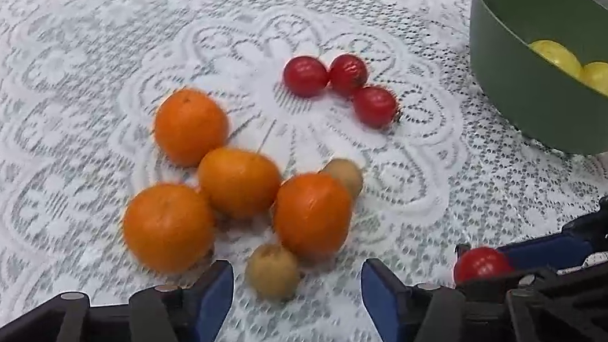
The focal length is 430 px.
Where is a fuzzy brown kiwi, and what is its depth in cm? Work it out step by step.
Pixel: (273, 271)
Endpoints: (247, 261), (298, 283)
Size in the image = √((298 - 247)² + (283 - 261)²) = 56 px
Real size ≈ 2.7 cm
Depth = focal length × real size / size in the image = 430 × 2.7 / 56 = 20.7 cm
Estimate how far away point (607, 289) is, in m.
0.108
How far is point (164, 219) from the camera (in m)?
0.197
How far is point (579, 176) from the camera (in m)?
0.290
